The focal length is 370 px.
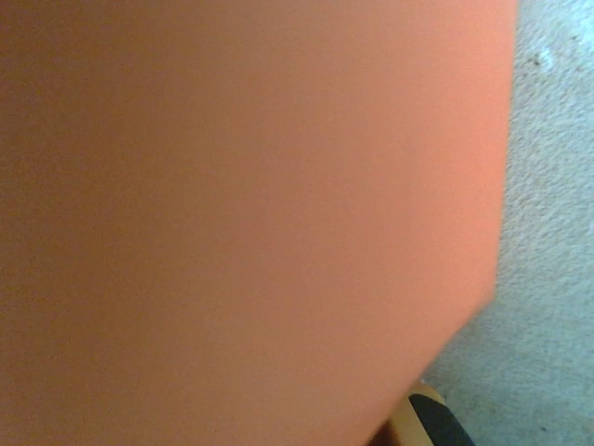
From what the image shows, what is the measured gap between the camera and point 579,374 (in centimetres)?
5.6

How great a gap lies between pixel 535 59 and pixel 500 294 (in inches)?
1.47

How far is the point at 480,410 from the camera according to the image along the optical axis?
0.220ft

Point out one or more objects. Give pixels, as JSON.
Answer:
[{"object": "paper", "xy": [232, 186]}]

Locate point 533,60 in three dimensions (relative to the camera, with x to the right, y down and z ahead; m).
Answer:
(0.036, -0.024, 0.054)

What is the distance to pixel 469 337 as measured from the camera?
0.218 ft

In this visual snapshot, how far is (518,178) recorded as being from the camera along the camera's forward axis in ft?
0.189

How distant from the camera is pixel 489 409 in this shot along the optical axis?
66mm

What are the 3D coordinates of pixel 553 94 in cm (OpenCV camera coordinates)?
(3.8, -1.9, 5.3)

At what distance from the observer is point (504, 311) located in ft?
0.203

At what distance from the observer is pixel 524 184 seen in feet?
0.187

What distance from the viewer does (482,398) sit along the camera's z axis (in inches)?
2.62

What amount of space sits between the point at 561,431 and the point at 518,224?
1.36 inches

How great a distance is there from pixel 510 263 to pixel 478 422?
3.1cm
